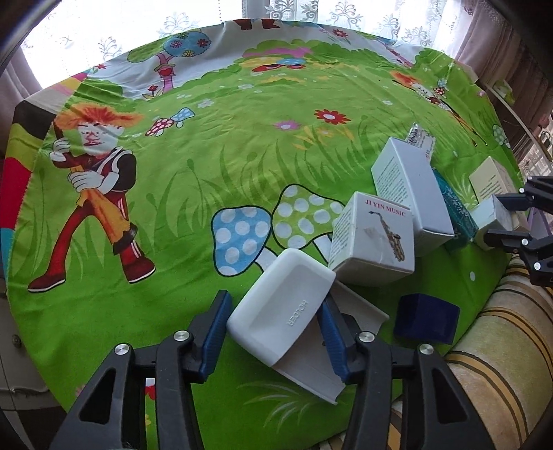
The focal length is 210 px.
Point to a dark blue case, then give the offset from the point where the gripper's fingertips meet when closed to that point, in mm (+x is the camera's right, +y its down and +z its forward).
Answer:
(427, 318), offset (96, 14, -31)

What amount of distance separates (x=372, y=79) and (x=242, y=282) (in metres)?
0.398

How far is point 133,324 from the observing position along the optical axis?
0.372ft

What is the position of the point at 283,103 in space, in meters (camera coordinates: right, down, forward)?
(0.013, -0.160, 0.215)

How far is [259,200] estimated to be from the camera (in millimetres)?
157

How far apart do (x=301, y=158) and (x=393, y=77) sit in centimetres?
37.8

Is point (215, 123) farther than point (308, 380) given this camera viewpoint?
Yes

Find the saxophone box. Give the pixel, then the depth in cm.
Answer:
(373,235), 10.0 cm

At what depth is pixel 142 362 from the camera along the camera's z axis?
0.203 ft

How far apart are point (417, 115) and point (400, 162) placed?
21.7cm

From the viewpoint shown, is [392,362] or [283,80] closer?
[392,362]

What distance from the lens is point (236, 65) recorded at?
27.6 cm

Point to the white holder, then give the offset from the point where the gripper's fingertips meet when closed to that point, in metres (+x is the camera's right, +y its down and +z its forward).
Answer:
(282, 308), offset (0.005, 0.000, -0.026)

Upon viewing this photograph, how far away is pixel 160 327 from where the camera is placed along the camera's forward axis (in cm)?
11.8

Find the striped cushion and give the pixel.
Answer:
(501,346)

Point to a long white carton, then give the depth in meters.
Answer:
(411, 194), 0.114 meters

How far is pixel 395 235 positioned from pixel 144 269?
0.164 metres

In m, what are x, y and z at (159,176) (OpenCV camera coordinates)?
(-0.103, -0.058, 0.169)

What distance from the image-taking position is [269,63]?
0.280m

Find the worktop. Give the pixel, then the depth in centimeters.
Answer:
(207, 166), 17.2 centimeters

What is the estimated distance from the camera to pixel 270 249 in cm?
14.1

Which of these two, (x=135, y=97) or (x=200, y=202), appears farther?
(x=135, y=97)

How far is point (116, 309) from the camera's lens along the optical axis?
11.3cm
